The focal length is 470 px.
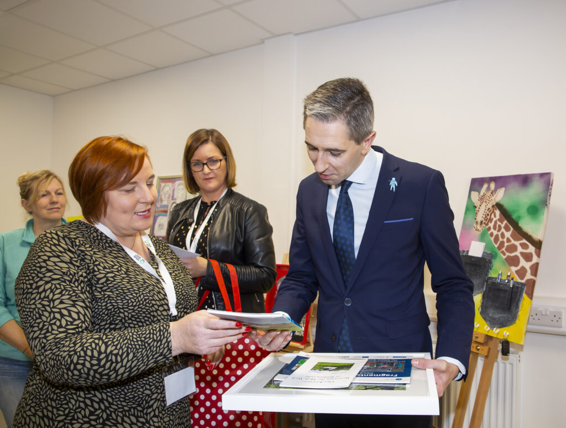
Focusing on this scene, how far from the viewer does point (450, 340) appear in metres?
1.40

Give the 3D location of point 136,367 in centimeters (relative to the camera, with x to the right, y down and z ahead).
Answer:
(-40, 41, 126)

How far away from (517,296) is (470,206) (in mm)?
632

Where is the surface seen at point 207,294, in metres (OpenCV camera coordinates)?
(-0.38, 0.41, 2.38)

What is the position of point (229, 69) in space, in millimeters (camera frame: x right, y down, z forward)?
(-520, -1397, 4504)

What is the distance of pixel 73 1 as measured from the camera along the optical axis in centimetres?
348

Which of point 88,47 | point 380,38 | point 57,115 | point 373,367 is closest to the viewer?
point 373,367

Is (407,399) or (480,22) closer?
(407,399)

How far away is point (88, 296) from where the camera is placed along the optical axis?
135 cm

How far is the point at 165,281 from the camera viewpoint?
161 centimetres

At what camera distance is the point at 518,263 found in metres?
2.60

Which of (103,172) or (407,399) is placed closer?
(407,399)

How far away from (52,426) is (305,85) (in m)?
3.22

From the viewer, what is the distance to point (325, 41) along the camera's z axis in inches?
152

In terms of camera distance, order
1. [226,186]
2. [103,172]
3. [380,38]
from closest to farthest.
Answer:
[103,172] → [226,186] → [380,38]

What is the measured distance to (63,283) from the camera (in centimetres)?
129

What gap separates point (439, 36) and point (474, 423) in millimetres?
2538

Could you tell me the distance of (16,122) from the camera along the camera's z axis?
579 cm

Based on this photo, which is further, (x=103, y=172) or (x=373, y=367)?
(x=103, y=172)

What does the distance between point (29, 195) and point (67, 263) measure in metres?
1.82

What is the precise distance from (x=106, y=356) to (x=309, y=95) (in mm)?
997

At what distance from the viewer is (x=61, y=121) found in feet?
19.9

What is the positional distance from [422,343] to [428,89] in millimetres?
2328
